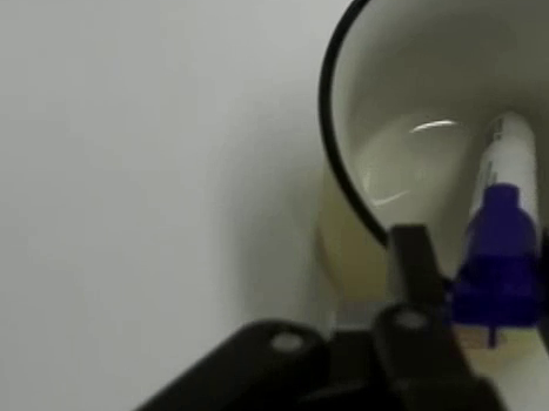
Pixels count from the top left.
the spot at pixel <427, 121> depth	9.7 inches
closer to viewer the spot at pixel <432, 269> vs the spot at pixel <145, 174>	the spot at pixel <432, 269>
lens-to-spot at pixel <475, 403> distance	3.9 inches
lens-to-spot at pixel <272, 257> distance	10.6 inches
